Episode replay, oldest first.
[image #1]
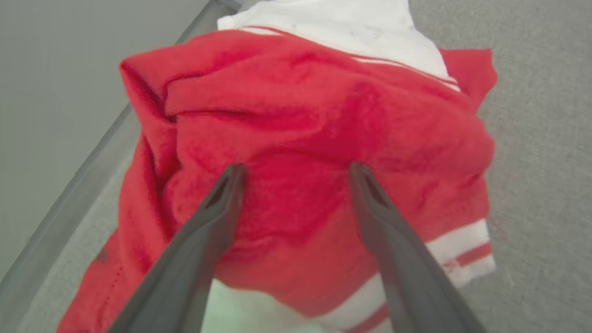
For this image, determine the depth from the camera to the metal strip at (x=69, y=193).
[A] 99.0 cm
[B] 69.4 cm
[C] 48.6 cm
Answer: C
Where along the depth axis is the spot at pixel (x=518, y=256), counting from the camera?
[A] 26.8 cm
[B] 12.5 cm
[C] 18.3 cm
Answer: B
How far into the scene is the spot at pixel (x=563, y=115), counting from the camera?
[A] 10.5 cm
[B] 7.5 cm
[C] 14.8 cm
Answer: C
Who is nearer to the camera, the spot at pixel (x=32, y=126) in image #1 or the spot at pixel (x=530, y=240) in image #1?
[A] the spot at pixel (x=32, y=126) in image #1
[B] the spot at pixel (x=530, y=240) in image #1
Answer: B
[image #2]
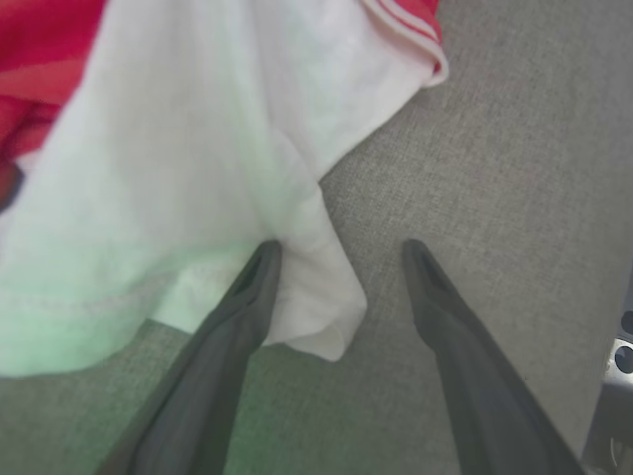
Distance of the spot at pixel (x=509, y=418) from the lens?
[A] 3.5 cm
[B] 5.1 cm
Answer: B
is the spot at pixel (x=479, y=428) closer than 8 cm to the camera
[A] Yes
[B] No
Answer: A
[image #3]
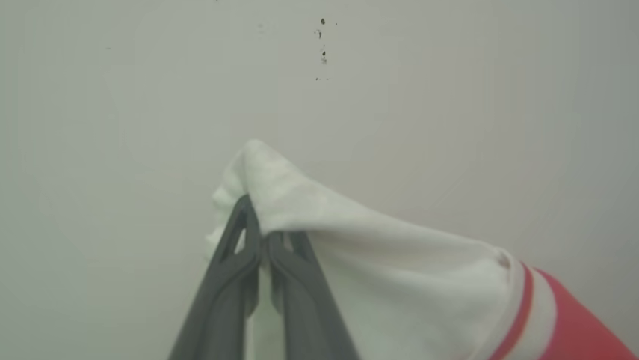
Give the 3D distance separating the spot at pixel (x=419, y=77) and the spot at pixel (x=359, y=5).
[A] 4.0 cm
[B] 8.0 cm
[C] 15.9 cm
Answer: B
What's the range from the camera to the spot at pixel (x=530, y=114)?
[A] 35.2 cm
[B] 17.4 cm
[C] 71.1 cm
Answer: A
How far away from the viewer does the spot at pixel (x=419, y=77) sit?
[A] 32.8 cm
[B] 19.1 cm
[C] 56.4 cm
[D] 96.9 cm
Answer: A
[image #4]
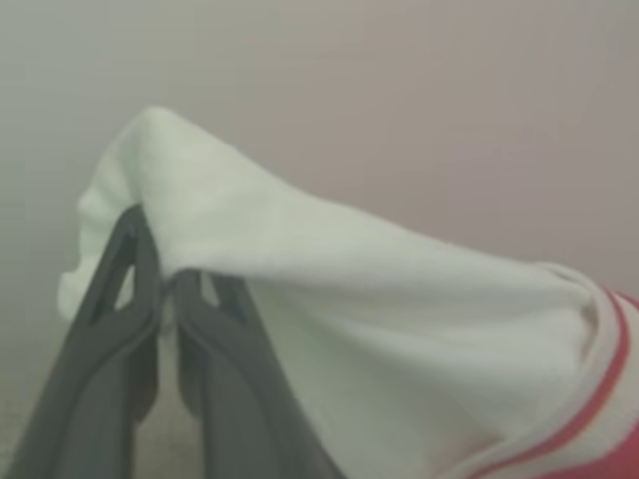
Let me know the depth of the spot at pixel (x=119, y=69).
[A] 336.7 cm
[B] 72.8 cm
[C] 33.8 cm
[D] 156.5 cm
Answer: C
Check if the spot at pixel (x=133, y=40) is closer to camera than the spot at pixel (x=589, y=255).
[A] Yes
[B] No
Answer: A
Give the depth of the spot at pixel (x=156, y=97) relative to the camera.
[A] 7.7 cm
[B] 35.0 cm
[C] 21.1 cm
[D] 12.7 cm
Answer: B
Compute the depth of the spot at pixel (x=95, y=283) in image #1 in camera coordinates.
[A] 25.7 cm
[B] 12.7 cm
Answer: B
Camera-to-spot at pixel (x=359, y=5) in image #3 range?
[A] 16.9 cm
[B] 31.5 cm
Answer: B
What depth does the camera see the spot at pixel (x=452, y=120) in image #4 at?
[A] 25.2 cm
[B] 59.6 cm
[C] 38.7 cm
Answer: C
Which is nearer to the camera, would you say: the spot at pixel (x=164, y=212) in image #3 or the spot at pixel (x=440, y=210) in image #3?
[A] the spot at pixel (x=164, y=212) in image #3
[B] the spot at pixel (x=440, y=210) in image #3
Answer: A
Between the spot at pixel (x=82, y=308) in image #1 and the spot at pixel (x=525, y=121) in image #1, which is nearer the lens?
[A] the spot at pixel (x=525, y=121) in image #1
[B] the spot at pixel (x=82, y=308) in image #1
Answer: B
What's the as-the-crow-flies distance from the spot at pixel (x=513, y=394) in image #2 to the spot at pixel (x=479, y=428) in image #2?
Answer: 0.9 cm
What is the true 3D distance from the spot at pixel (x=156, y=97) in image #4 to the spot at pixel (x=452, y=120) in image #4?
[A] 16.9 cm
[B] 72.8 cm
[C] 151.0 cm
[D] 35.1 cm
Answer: A
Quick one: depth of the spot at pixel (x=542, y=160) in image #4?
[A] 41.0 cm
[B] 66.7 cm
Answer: A
